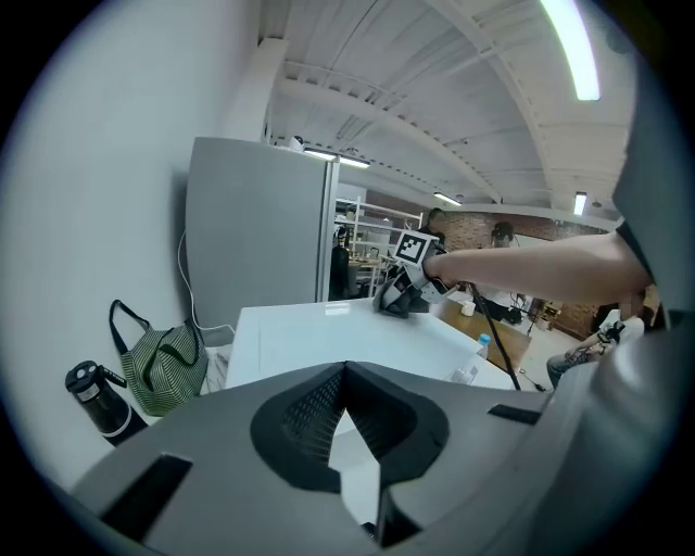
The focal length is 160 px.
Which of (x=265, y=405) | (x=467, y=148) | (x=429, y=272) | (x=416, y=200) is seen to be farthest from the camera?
(x=416, y=200)

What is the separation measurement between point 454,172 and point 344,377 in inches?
152.62

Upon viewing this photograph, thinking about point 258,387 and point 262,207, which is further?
point 262,207

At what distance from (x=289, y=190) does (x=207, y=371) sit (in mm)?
693

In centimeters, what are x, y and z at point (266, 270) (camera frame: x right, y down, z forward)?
(-32.6, -0.7, 61.8)

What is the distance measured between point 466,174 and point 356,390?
3.761 meters

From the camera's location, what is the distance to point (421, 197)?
13.177 feet

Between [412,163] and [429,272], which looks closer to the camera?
[429,272]

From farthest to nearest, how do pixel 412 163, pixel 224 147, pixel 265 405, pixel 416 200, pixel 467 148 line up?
pixel 416 200 > pixel 412 163 > pixel 467 148 > pixel 224 147 > pixel 265 405

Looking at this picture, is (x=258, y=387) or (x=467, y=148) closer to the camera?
(x=258, y=387)

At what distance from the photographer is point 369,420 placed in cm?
7.2

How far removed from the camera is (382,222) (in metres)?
3.633

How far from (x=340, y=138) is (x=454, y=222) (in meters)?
3.605

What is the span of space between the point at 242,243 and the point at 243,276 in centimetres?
12.5

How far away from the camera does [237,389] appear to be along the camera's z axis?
58 millimetres

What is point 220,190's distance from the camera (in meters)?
0.476

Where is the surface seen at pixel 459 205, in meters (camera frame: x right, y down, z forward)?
(3.070, -1.839, 3.819)

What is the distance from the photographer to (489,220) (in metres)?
3.308

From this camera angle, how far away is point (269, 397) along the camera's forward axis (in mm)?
56

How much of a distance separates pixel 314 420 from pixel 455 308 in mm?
1372

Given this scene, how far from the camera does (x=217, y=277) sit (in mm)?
520

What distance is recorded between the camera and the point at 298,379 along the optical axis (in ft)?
0.246

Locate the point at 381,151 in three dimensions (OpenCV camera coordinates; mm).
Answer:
(613, -2208, 2561)
